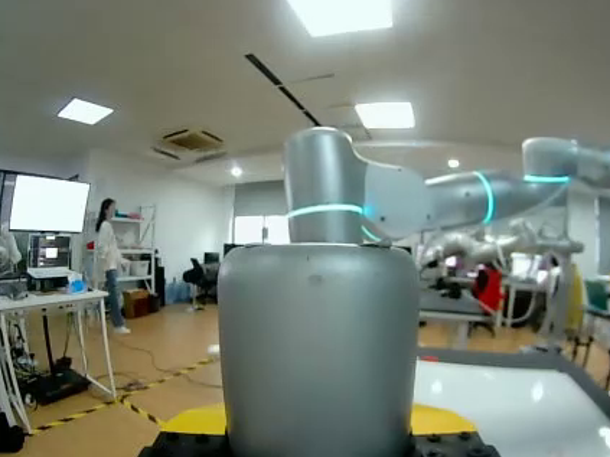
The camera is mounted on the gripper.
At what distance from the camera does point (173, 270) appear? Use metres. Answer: 5.155
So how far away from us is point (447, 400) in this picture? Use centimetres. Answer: 44.5
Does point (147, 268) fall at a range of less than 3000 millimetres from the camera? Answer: No.
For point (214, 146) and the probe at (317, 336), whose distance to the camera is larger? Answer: point (214, 146)
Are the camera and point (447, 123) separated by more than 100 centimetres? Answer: Yes.
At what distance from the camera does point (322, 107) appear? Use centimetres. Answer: 321.6
